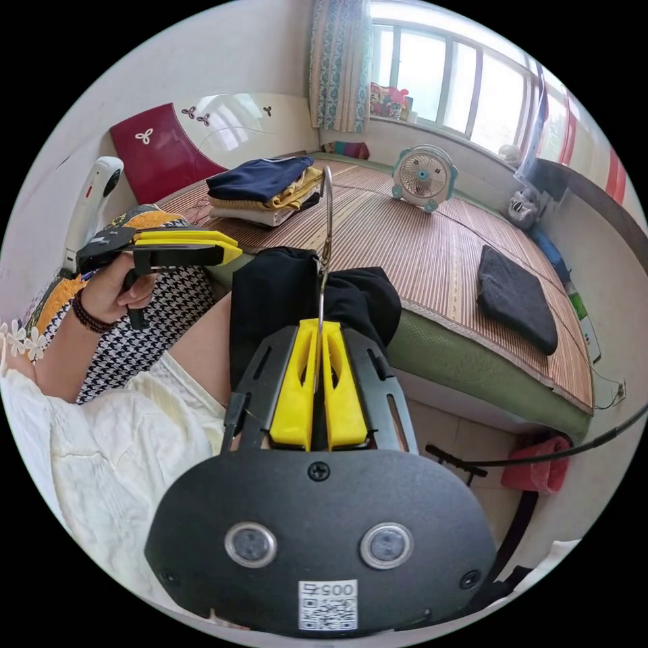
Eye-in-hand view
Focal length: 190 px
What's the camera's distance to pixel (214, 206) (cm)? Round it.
58 cm
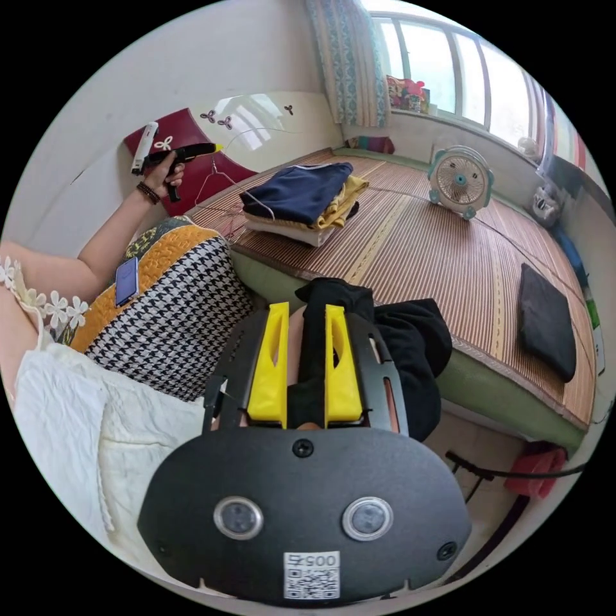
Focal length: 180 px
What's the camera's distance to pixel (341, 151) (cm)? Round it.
137 cm
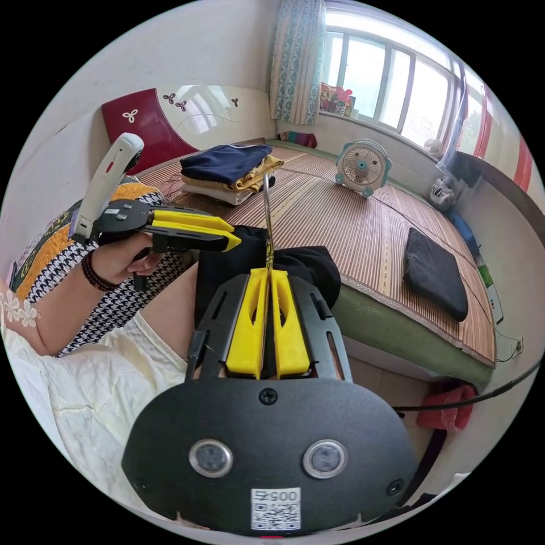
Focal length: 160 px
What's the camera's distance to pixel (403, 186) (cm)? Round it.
129 cm
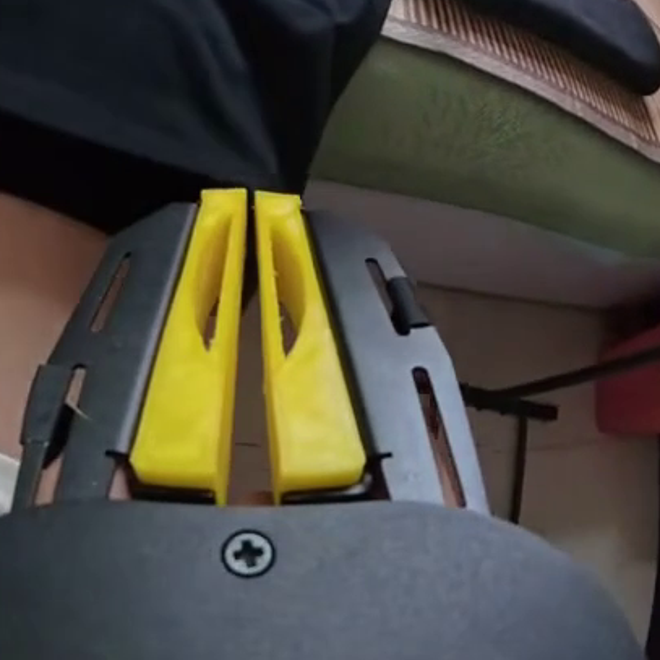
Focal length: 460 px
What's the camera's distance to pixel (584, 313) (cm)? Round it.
118 cm
